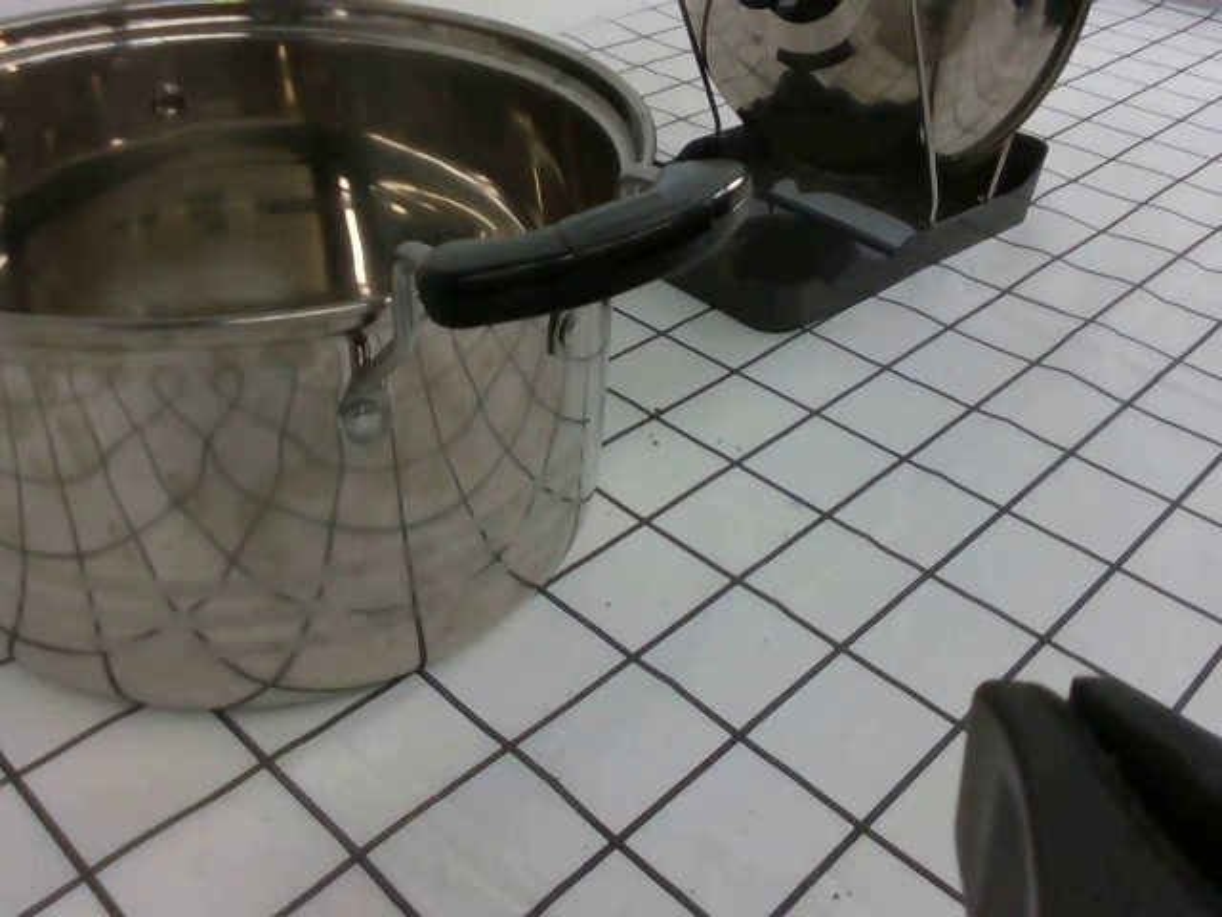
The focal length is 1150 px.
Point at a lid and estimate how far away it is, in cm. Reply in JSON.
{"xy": [879, 67], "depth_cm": 49.3}
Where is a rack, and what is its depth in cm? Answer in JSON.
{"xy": [860, 230], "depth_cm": 54.5}
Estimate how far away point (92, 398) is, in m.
0.246
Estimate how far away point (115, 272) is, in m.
0.416
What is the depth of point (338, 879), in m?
0.290
